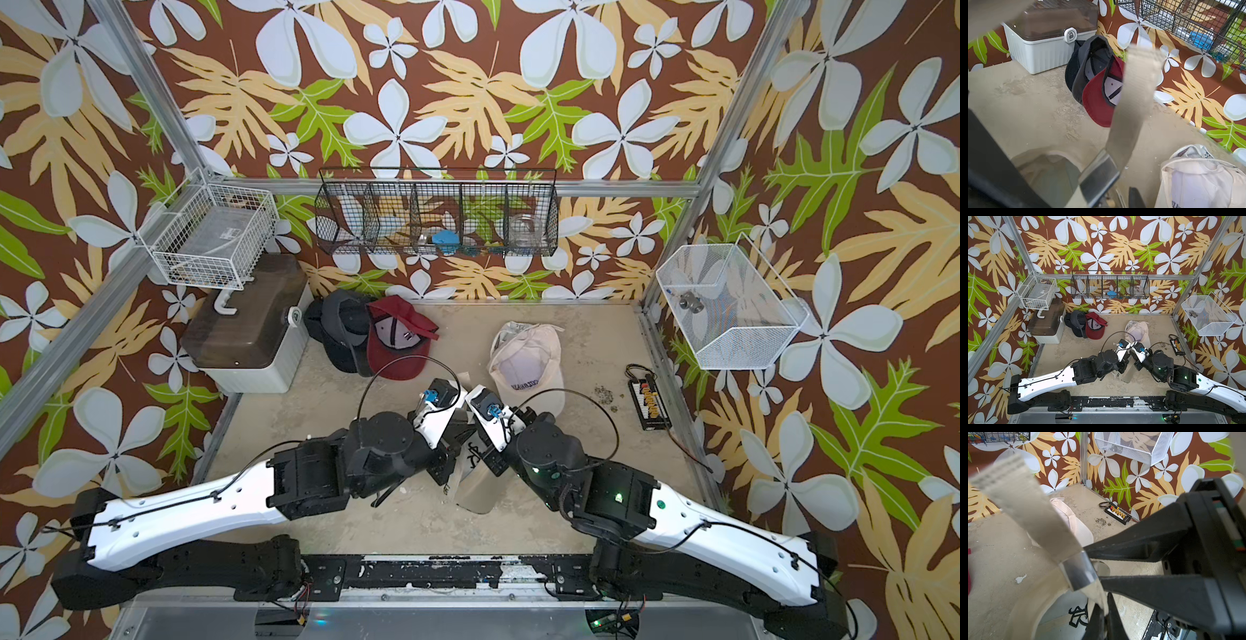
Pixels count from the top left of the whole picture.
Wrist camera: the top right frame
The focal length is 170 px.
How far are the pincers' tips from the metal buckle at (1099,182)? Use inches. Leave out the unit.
0.9
